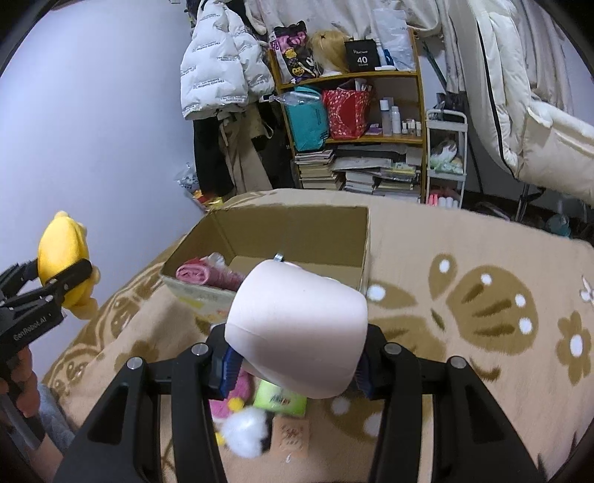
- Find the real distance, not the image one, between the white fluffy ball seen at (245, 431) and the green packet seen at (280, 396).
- About 5 centimeters
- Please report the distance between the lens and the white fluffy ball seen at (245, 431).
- About 16 centimeters
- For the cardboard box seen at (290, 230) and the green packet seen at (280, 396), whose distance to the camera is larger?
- The cardboard box
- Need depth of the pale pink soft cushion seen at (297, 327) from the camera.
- About 7 centimeters
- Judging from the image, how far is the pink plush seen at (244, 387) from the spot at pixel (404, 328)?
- About 20 centimeters
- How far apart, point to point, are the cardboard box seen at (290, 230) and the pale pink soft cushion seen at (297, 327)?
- About 26 centimeters
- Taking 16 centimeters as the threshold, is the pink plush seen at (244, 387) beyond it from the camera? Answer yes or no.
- Yes
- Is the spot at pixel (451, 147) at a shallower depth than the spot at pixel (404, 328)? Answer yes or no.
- No
